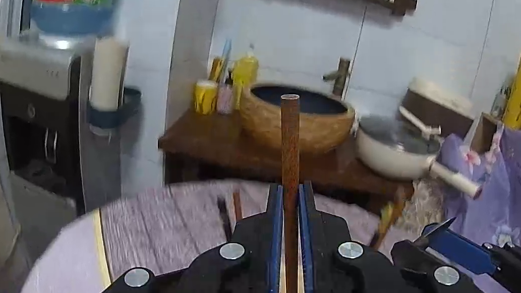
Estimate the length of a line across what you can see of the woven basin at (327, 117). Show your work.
Actual span ≈ 34.6 cm
Edge pixels: (240, 110), (350, 128)
Span in the image = √((350 - 240)² + (128 - 110)²) = 111 px
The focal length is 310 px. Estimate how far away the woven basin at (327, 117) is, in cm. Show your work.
Distance = focal length · actual span / span in the image = 310 · 34.6 / 111 = 96.6 cm
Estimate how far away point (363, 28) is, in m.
1.21
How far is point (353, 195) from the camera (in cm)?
93.5
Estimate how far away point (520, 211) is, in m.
0.86
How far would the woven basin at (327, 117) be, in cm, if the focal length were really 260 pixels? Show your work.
Distance = focal length · actual span / span in the image = 260 · 34.6 / 111 = 81.0 cm
